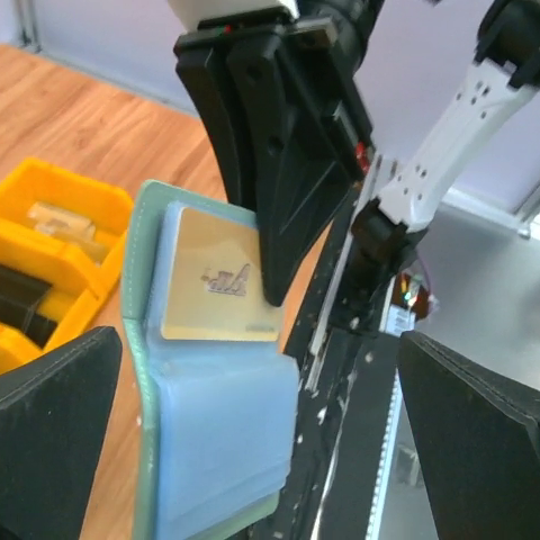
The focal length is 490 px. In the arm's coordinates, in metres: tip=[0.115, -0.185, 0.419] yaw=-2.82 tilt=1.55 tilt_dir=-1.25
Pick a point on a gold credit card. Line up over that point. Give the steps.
Gold credit card: pixel (205, 282)
Spot straight below the gripper: (227, 422)
Offset right in the image ≈ -0.016 m
Offset up in the image ≈ 0.050 m
Image right, in the arm's axes = (cos(yaw), sin(yaw)) = (cos(-2.82), sin(-2.82)) = (-0.949, -0.316)
Image up, in the arm's axes = (-sin(yaw), cos(yaw)) = (0.316, -0.949)
Move = offset right * image right + offset up * image up = -0.016 * (-0.949, -0.316) + 0.050 * (0.316, -0.949) = (0.031, -0.042) m
Target = tip + move = (0.115, -0.185) + (0.031, -0.042) = (0.146, -0.227) m
Length of the move = sqrt(0.031^2 + (-0.042)^2) = 0.052 m
Lined up to begin with (within 0.02 m)? 0.052 >= 0.02, so no
